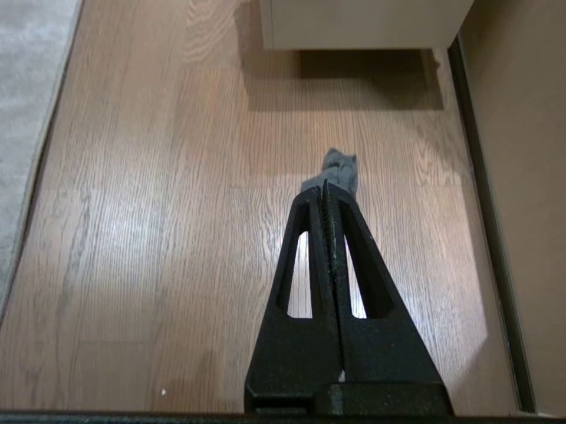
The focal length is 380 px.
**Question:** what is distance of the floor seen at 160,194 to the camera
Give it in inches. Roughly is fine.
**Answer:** about 31in

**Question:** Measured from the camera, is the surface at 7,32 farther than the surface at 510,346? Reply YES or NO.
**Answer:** YES

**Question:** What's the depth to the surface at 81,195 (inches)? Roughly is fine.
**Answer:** about 31in

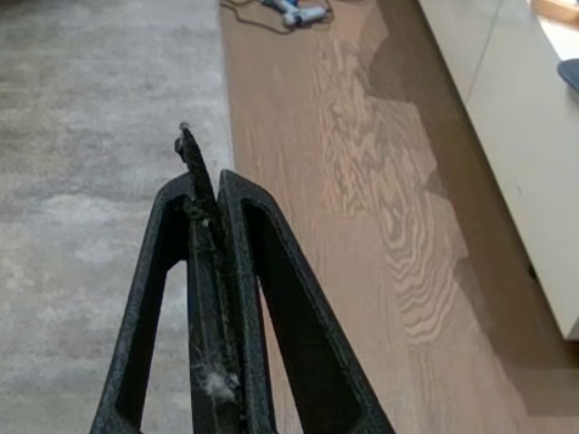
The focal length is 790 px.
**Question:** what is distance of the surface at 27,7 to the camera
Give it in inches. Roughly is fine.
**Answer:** about 78in

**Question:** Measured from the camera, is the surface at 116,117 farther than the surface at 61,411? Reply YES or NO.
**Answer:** YES

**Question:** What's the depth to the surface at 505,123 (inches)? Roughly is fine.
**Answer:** about 59in

